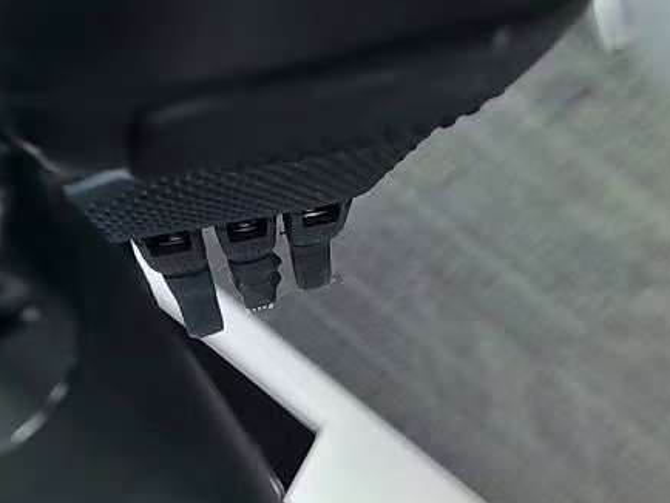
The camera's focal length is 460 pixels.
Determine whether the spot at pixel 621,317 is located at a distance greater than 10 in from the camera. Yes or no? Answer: yes
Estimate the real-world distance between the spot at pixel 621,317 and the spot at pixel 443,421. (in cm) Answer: around 28 cm
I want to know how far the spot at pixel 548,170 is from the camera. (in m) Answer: around 0.64 m
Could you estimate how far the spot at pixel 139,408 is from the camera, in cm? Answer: around 5 cm
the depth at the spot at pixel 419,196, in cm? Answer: around 75 cm
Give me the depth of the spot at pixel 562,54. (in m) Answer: around 0.59 m
